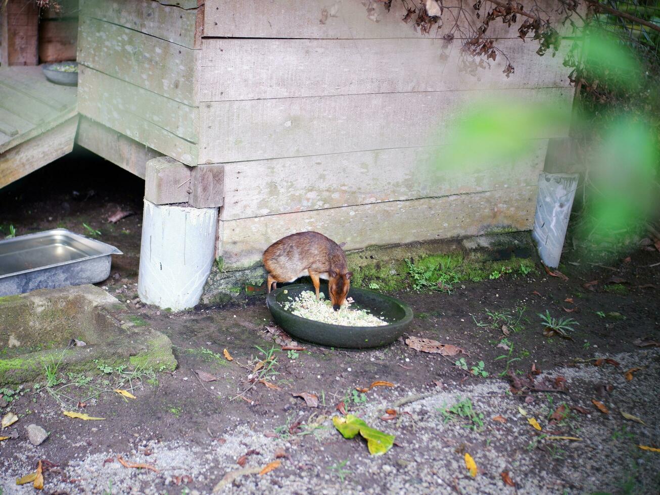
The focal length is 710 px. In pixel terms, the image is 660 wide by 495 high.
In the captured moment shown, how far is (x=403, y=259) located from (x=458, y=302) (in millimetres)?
581

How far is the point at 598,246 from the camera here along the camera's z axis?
6980mm

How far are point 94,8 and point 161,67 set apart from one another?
1.06 meters

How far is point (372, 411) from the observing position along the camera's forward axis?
3984 millimetres

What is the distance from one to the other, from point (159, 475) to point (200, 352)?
3.97 ft

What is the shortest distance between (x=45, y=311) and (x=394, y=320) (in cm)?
238

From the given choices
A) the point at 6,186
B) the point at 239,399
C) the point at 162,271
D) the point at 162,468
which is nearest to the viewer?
the point at 162,468

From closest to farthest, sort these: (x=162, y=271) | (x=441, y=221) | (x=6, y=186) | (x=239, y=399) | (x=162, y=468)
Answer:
(x=162, y=468) < (x=239, y=399) < (x=162, y=271) < (x=441, y=221) < (x=6, y=186)

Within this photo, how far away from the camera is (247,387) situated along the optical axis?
418 cm

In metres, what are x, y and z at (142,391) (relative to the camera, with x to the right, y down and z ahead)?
(-1.07, 0.82, 4.02)

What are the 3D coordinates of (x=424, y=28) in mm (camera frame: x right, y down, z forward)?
(686, -1585, 5102)

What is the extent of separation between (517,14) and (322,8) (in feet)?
5.80

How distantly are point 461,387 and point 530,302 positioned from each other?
174 cm

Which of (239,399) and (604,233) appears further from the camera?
(604,233)

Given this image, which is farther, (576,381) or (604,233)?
(604,233)

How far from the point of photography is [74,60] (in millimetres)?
7094

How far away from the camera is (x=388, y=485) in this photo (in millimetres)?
3395

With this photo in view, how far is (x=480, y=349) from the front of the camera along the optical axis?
4.92m

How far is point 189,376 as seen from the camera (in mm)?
4227

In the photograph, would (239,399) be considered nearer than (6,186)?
Yes

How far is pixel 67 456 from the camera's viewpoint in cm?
348

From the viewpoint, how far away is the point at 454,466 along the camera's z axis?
3570 mm

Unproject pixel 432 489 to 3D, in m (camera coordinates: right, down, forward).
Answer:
(0.49, 1.16, 3.38)
